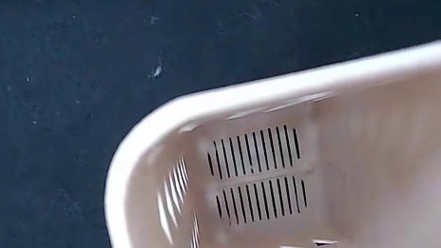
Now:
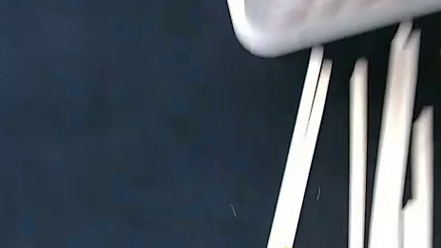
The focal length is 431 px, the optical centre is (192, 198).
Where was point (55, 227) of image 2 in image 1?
out of view
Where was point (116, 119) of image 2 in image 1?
out of view
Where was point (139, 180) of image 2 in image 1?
out of view
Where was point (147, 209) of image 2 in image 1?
out of view
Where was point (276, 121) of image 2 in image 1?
out of view
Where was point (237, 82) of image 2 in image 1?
out of view
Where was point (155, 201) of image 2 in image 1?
out of view
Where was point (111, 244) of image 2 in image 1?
out of view
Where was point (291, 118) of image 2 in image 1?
out of view
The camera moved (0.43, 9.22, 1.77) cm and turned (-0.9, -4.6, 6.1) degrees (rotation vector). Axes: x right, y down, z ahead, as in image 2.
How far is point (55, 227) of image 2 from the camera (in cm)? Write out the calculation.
Same point in image 1: out of view, so can't triangulate
Depth by eye ≈ 21.3 cm
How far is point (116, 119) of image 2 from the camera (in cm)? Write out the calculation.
Same point in image 1: out of view, so can't triangulate
Depth by eye ≈ 20.6 cm
